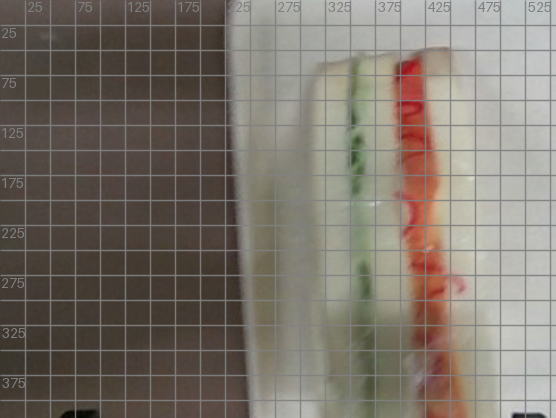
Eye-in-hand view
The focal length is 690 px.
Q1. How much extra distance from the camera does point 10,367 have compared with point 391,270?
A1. Just about 12.1 centimeters.

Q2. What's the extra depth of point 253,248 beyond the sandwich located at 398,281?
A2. I'd say 8.5 centimeters.

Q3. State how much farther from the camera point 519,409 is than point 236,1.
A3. 4.6 centimeters behind.

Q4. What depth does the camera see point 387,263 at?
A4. Its depth is about 18.7 centimeters.

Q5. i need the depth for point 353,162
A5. About 19.5 centimeters.

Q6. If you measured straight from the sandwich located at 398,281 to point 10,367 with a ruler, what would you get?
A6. About 19.5 centimeters, straight-line.

